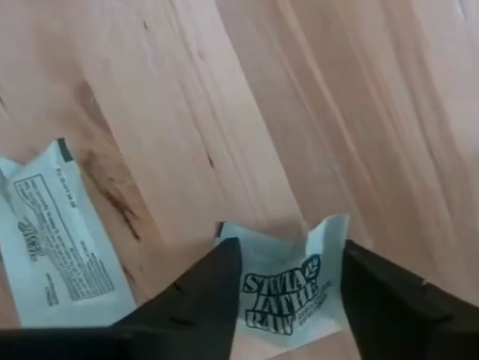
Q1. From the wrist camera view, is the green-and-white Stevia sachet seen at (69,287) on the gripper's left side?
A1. yes

